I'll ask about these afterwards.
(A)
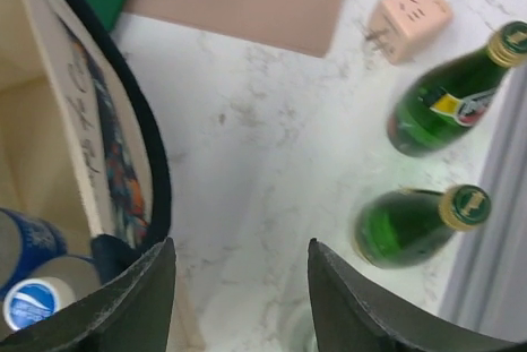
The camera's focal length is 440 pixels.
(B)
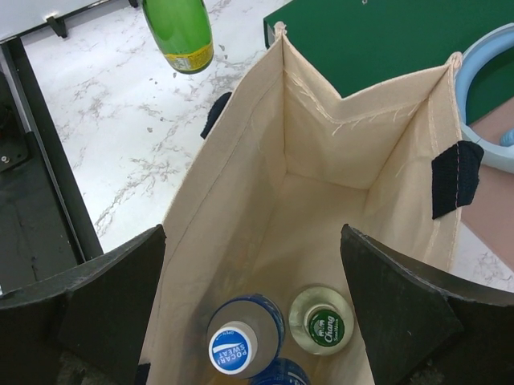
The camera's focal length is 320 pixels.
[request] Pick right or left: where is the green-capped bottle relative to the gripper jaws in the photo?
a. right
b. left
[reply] b. left
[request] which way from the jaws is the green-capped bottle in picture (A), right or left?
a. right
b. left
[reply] a. right
